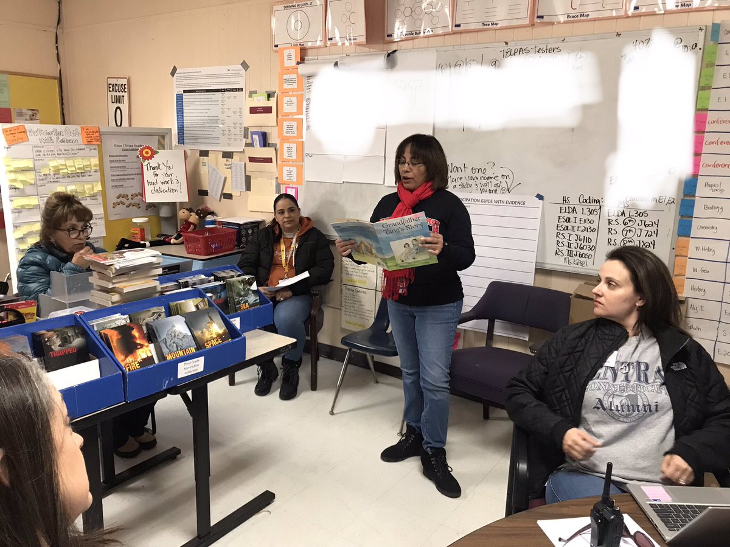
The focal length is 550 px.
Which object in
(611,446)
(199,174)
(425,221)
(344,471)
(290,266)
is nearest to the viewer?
(611,446)

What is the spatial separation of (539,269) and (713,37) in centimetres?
134

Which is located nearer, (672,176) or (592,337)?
(592,337)

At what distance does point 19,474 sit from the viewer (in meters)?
0.65

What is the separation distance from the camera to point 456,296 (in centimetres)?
247

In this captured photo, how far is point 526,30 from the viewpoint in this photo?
2.92 metres

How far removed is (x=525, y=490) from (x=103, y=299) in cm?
160

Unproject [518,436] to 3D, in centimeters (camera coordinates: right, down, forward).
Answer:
(46, 49, 165)

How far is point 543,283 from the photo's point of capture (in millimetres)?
3072

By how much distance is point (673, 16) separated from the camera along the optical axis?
2549 millimetres

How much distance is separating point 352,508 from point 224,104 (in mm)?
3129

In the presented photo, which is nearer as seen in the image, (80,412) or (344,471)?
(80,412)

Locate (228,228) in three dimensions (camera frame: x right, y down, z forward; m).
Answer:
(-1.02, -0.34, 4.07)

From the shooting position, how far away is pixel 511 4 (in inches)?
114

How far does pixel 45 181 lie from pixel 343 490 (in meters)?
2.97

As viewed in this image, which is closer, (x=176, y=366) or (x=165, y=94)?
(x=176, y=366)

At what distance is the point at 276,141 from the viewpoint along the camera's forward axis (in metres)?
4.00

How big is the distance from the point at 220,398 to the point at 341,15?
2.53 metres

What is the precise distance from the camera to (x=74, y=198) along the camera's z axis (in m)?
2.74

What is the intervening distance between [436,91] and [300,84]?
106 cm

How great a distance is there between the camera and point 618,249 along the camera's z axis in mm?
1688

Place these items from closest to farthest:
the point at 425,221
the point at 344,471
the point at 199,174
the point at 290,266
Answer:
1. the point at 425,221
2. the point at 344,471
3. the point at 290,266
4. the point at 199,174

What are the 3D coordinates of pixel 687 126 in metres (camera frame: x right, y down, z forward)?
(1.53, -0.70, 2.59)
